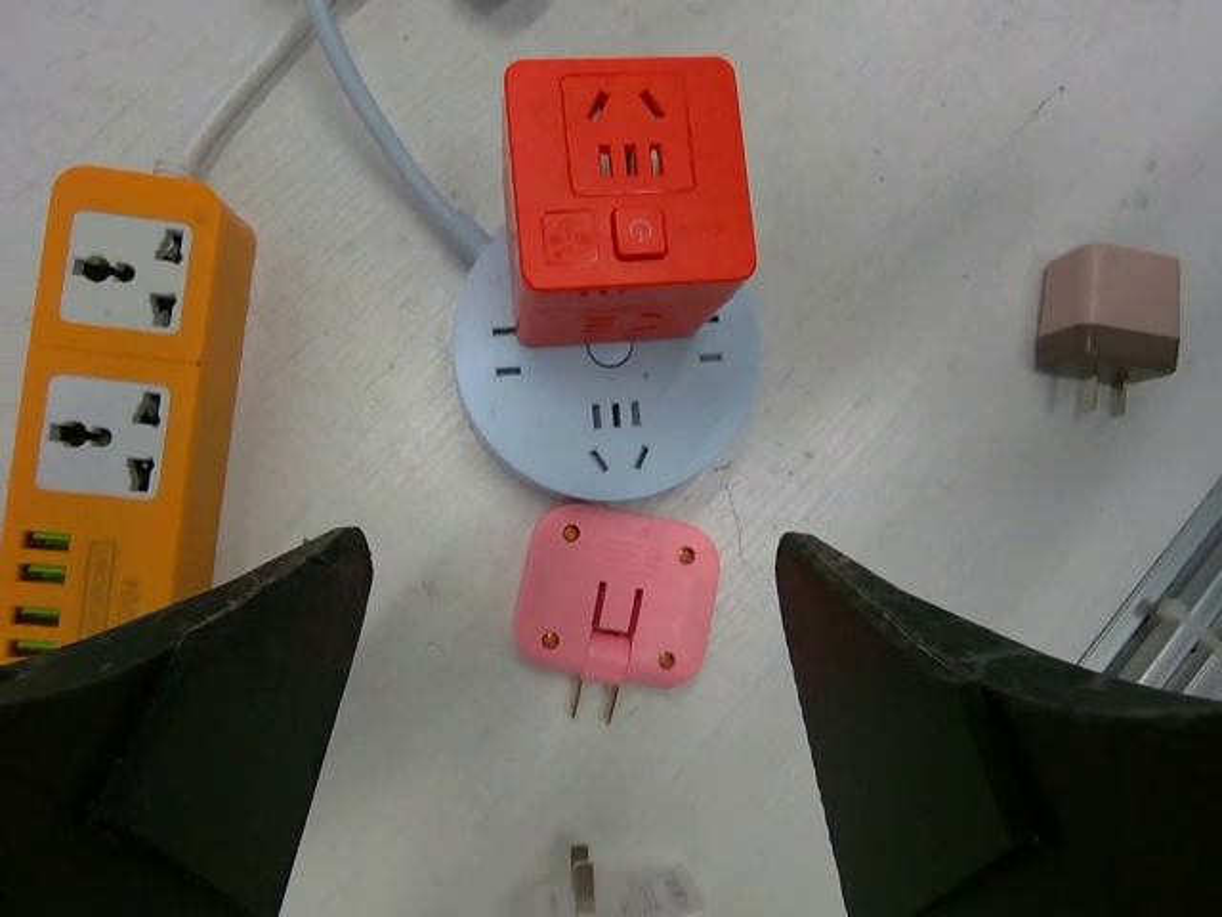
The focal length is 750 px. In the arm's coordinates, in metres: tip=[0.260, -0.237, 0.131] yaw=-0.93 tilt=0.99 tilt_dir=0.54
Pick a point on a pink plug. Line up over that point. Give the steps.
Pink plug: pixel (617, 597)
Spot straight below the gripper: (538, 544)
Offset right in the image ~ 0.026 m
Offset up in the image ~ -0.017 m
Image right, in the arm's axes = (cos(yaw), sin(yaw)) = (cos(-0.93), sin(-0.93)) = (0.598, -0.802)
Image up, in the arm's axes = (-sin(yaw), cos(yaw)) = (0.802, 0.598)
Move = offset right * image right + offset up * image up = 0.026 * (0.598, -0.802) + (-0.017) * (0.802, 0.598) = (0.002, -0.031) m
New position = tip + move = (0.260, -0.237) + (0.002, -0.031) = (0.262, -0.268) m
Distance to move = sqrt(0.002**2 + (-0.031)**2) = 0.031 m
Lined up before moving (within 0.02 m)? 0.031 >= 0.02, so no
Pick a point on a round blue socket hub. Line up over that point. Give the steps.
Round blue socket hub: pixel (600, 421)
Spot straight below the gripper: (538, 544)
Offset right in the image ~ 0.018 m
Offset up in the image ~ 0.040 m
Image right, in the arm's axes = (cos(yaw), sin(yaw)) = (cos(-0.93), sin(-0.93)) = (0.598, -0.802)
Image up, in the arm's axes = (-sin(yaw), cos(yaw)) = (0.802, 0.598)
Move = offset right * image right + offset up * image up = 0.018 * (0.598, -0.802) + 0.040 * (0.802, 0.598) = (0.043, 0.009) m
New position = tip + move = (0.260, -0.237) + (0.043, 0.009) = (0.303, -0.228) m
Distance to move = sqrt(0.043**2 + 0.009**2) = 0.044 m
Lined up before moving (within 0.02 m)? 0.044 >= 0.02, so no
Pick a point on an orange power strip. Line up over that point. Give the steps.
Orange power strip: pixel (121, 457)
Spot straight below the gripper: (538, 544)
Offset right in the image ~ -0.124 m
Offset up in the image ~ 0.026 m
Image right, in the arm's axes = (cos(yaw), sin(yaw)) = (cos(-0.93), sin(-0.93)) = (0.598, -0.802)
Image up, in the arm's axes = (-sin(yaw), cos(yaw)) = (0.802, 0.598)
Move = offset right * image right + offset up * image up = -0.124 * (0.598, -0.802) + 0.026 * (0.802, 0.598) = (-0.053, 0.115) m
New position = tip + move = (0.260, -0.237) + (-0.053, 0.115) = (0.207, -0.122) m
Distance to move = sqrt((-0.053)**2 + 0.115**2) = 0.127 m
Lined up before moving (within 0.02 m)? 0.127 >= 0.02, so no
